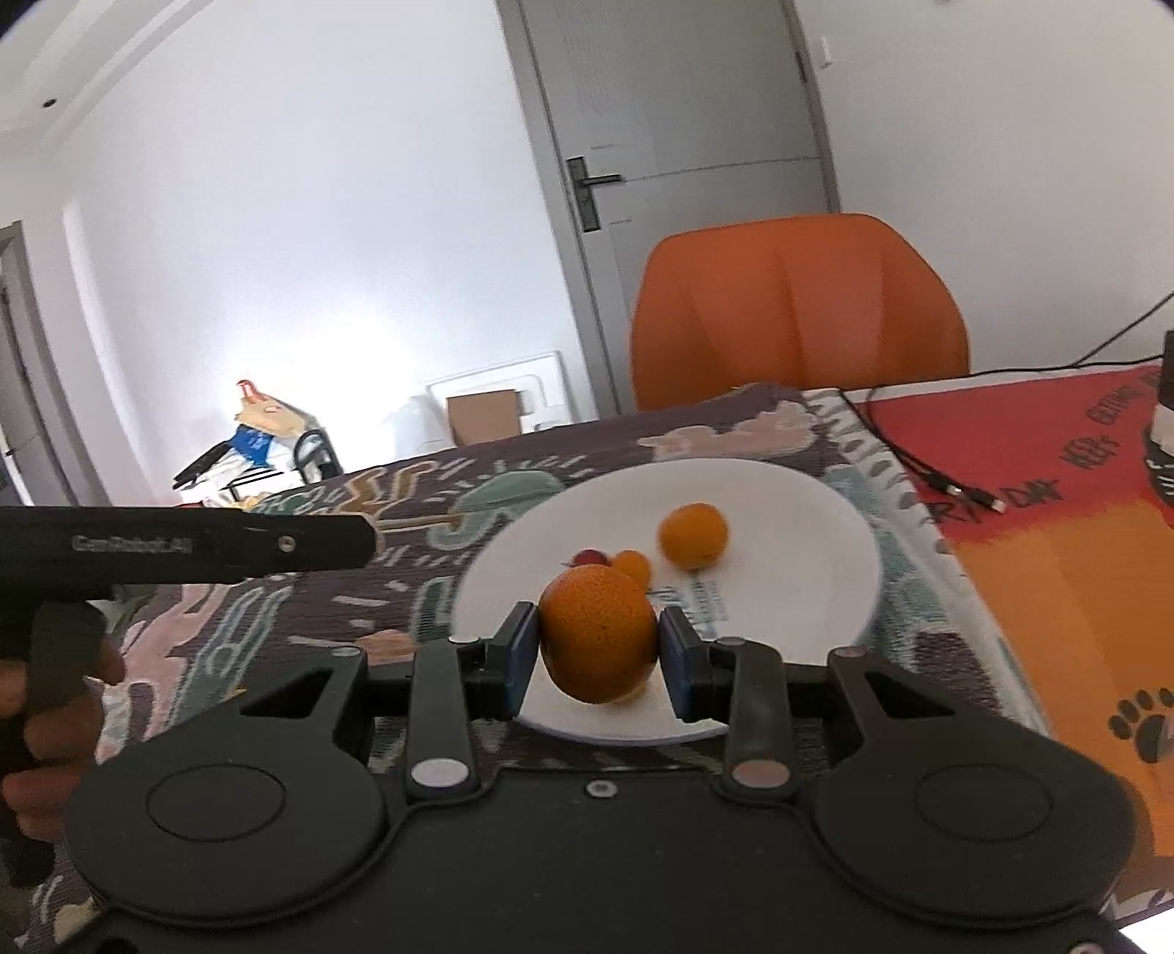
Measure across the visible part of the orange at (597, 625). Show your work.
Real size: about 3.3 cm
Edge pixels: (592, 565), (604, 702)
Apparent size = sqrt((604 - 592)^2 + (702 - 565)^2) = 138 px
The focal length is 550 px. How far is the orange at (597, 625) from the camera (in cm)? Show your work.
Distance = focal length * real size / apparent size = 550 * 3.3 / 138 = 13.2 cm
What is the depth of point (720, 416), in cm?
48.4
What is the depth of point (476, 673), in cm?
9.2
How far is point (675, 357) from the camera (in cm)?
69.8
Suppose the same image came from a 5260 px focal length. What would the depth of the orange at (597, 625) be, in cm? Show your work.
Distance = focal length * real size / apparent size = 5260 * 3.3 / 138 = 125.8 cm
